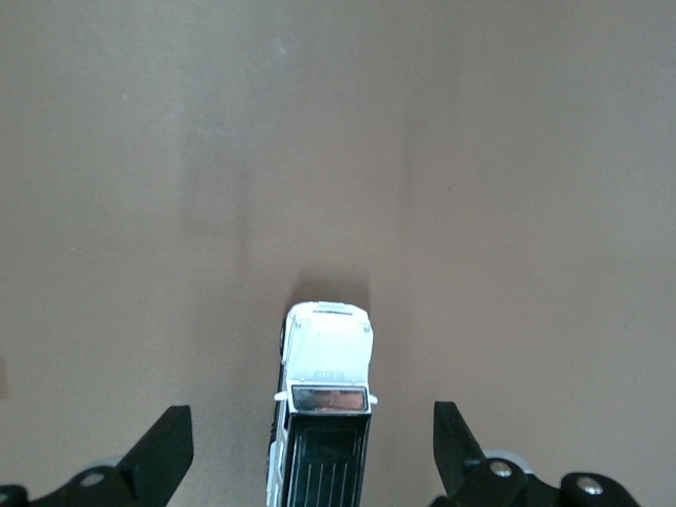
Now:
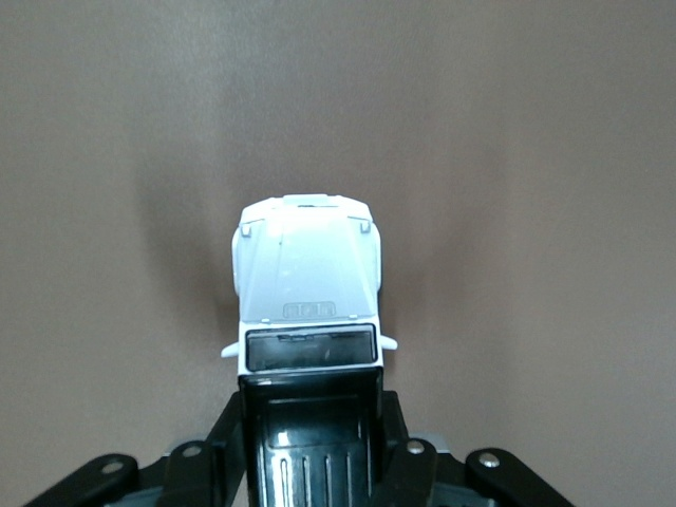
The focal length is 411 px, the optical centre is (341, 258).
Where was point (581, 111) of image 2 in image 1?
[482, 429]
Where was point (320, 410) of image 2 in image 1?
moved
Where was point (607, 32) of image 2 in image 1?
[498, 387]
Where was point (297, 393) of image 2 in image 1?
moved
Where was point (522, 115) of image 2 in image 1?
hidden
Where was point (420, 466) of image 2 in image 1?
on the gripper
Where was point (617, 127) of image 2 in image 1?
[501, 437]
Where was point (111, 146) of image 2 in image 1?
[206, 456]
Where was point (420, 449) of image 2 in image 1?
on the gripper
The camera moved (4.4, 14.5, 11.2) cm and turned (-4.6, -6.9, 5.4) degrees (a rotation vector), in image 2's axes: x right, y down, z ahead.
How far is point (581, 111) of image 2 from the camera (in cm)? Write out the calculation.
In image 1: (482, 429)
Lens distortion: small
Corrected for the turn = (482, 429) rotated by (4.6, 6.9, -5.4) degrees = (549, 383)
Parallax in y = 383 - 111 = 272 px
Pixels from centre = 383 - 258 = 125 px
Depth = (focal length * move down - pixels from centre * move ahead) / parallax = (411 * 14.5 - 125 * 11.2) / 272 = (5959.5 - 1400) / 272 = 4559.5 / 272 = 16.8 cm
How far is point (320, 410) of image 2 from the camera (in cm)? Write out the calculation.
In image 1: it moved, so can't triangulate
Depth: about 12.3 cm
